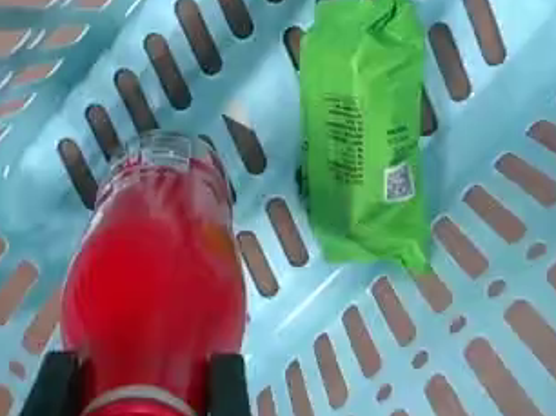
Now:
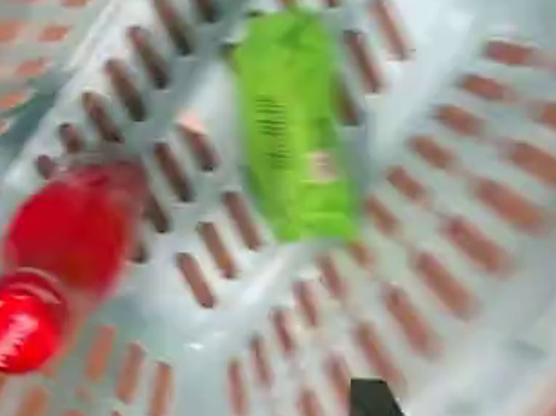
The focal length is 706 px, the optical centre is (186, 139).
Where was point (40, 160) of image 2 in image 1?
[63, 144]
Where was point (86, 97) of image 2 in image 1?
[121, 75]
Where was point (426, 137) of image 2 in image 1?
[520, 158]
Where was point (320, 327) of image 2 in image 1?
[380, 374]
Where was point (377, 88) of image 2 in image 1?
[462, 93]
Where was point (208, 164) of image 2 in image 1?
[253, 164]
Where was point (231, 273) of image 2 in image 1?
[267, 289]
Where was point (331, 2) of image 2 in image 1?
out of view
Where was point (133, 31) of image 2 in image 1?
[183, 4]
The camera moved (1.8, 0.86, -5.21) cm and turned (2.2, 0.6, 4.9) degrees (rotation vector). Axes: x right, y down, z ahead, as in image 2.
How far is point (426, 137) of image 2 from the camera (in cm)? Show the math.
Match in image 1: (520, 158)
Lens distortion: small
Without the rotation = (520, 158) rotated by (-2.2, -0.6, -4.9) degrees = (513, 157)
Parallax in x = 513 - 426 = 87 px
Pixels from centre = 513 - 186 = 327 px
Depth = (focal length × move right - pixels from centre × move ahead) / parallax = (706 × 1.8 - 327 × (-5.21)) / 87 = (1270.8 - (-1703.67)) / 87 = 2974.47 / 87 = 34.2 cm
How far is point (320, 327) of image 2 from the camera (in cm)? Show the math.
Match in image 1: (380, 374)
Lens distortion: small
Without the rotation = (380, 374) rotated by (-2.2, -0.6, -4.9) degrees = (395, 386)
Parallax in x = 395 - 320 = 75 px
Pixels from centre = 395 - 186 = 209 px
Depth = (focal length × move right - pixels from centre × move ahead) / parallax = (706 × 1.8 - 209 × (-5.21)) / 75 = (1270.8 - (-1088.89)) / 75 = 2359.69 / 75 = 31.5 cm
